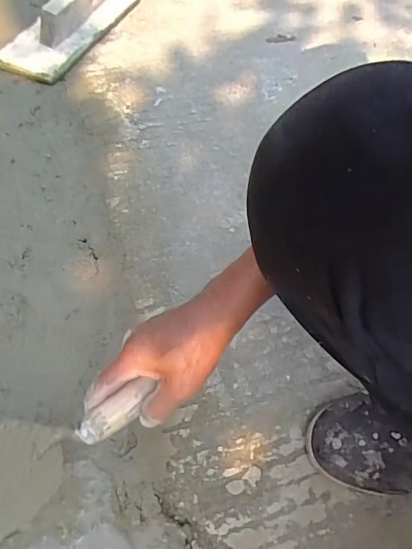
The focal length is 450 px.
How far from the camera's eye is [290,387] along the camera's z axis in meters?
0.545

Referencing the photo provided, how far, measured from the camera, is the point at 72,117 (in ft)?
2.504

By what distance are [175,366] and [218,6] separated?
0.880 meters

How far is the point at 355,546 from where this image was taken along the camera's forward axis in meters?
0.462

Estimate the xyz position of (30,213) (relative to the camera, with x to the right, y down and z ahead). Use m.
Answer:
(-0.257, -0.089, 0.661)

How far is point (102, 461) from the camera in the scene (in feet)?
1.601

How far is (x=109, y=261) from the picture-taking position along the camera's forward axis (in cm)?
62.8

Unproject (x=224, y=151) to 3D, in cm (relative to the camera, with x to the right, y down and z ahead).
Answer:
(3.1, -20.2, 75.1)

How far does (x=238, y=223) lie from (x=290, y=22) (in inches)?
22.05

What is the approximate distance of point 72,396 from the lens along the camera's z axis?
0.528 m

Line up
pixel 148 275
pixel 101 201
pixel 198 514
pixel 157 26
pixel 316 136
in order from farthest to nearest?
1. pixel 157 26
2. pixel 101 201
3. pixel 148 275
4. pixel 198 514
5. pixel 316 136

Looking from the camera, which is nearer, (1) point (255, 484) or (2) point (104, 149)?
(1) point (255, 484)

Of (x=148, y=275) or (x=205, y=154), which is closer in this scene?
(x=148, y=275)

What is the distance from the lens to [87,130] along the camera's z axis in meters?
0.754

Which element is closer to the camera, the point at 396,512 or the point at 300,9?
the point at 396,512

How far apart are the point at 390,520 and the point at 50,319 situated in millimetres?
457

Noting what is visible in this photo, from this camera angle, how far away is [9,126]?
0.751 m

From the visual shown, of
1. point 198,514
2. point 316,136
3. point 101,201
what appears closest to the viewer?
point 316,136

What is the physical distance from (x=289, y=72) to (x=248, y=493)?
0.750m

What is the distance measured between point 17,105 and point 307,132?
712mm

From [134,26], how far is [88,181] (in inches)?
16.08

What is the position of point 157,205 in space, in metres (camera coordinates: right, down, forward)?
(-0.073, -0.103, 0.685)

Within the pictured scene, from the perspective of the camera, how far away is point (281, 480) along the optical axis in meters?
0.490
